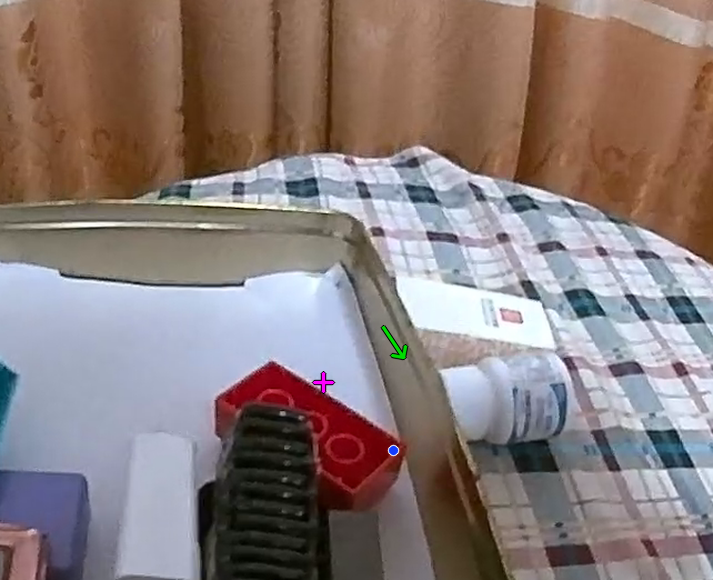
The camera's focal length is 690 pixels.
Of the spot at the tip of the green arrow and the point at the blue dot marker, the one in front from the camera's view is the point at the blue dot marker.
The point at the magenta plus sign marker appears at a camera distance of 28.5 cm.
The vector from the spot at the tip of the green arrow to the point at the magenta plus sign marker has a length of 4.1 cm.
